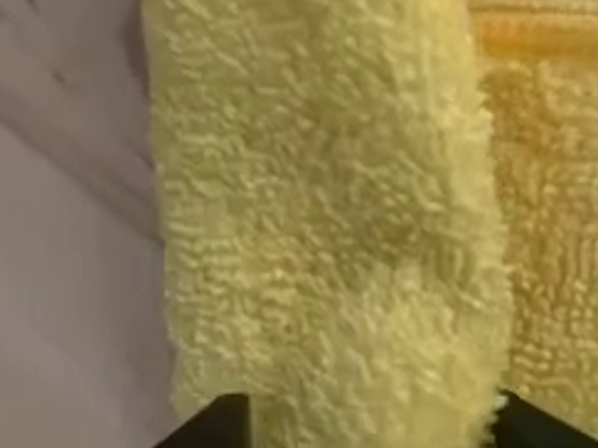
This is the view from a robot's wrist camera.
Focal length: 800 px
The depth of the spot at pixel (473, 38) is 11.1 centimetres.
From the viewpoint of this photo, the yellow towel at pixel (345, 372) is 9.9 centimetres away.
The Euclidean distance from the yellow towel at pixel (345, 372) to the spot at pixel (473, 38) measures 4.8 centimetres.
